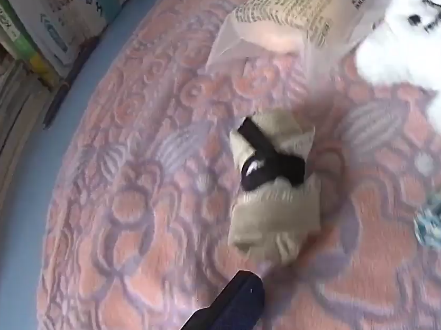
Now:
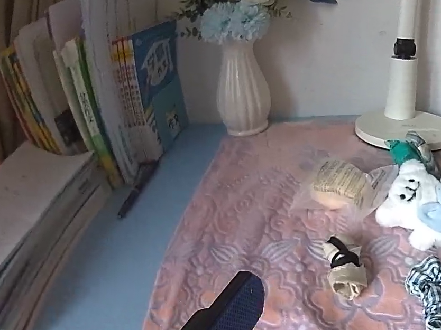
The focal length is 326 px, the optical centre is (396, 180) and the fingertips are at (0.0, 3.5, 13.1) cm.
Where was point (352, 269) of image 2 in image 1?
[278, 198]
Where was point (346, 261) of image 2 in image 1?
[267, 175]
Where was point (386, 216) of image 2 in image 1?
[378, 61]
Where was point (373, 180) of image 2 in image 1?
out of view
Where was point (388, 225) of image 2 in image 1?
[383, 80]
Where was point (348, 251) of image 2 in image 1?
[276, 151]
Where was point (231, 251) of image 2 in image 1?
[121, 155]
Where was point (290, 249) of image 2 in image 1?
[196, 142]
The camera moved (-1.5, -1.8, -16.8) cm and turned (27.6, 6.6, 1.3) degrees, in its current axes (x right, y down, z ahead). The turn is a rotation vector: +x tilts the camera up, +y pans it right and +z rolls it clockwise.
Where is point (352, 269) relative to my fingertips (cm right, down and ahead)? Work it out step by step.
Same point in image 1: (278, 198)
Lens distortion: small
Corrected for the turn = (278, 198) rotated by (-27.6, -6.6, -1.3) degrees = (211, 385)
Shift in x = 211 - 352 = -141 px
Pixels from centre = 211 - 396 = -185 px
Depth = (focal length × move right - pixels from centre × move ahead) / shift = (326 × (-1.5) - (-185) × (-16.8)) / (-141) = (-489 - 3108) / (-141) = -3597 / (-141) = 25.5 cm
Right of the camera ≈ -3.6 cm
Down from the camera ≈ 7.2 cm
From the fingertips = (right, down, depth) - fingertips = (-3.6, 7.2, 25.5) - (0.0, 3.5, 13.1) = (-3.6, 3.7, 12.4) cm
Between the fingers? no
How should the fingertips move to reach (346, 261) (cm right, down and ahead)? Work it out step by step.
Same point in image 1: (267, 175)
Lens distortion: small
Corrected for the turn = (267, 175) rotated by (-27.6, -6.6, -1.3) degrees = (203, 354)
Shift in x = 203 - 346 = -143 px
Pixels from centre = 203 - 396 = -193 px
Depth = (focal length × move right - pixels from centre × move ahead) / shift = (326 × (-1.5) - (-193) × (-16.8)) / (-143) = (-489 - 3242.4) / (-143) = -3731.4 / (-143) = 26.1 cm
Right of the camera ≈ -4.2 cm
Down from the camera ≈ 6.7 cm
From the fingertips = (right, down, depth) - fingertips = (-4.2, 6.7, 26.1) - (0.0, 3.5, 13.1) = (-4.2, 3.2, 13.0) cm
Between the fingers? no
